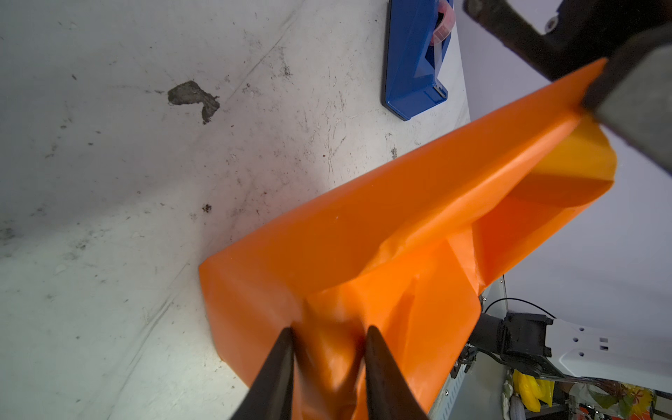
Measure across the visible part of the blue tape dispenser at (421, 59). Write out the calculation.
Real size ≈ 7.4 cm
Opposite edges: (384, 57), (442, 61)
Apparent size = √((442 - 384)² + (61 - 57)²) = 58 px
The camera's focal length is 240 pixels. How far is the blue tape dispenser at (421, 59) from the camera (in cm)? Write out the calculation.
Depth = focal length · real size / apparent size = 240 · 7.4 / 58 = 30.6 cm
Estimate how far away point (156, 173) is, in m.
0.15
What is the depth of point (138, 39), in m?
0.15
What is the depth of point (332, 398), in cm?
8.0
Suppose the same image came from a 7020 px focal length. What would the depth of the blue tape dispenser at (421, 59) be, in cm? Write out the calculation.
Depth = focal length · real size / apparent size = 7020 · 7.4 / 58 = 895.7 cm
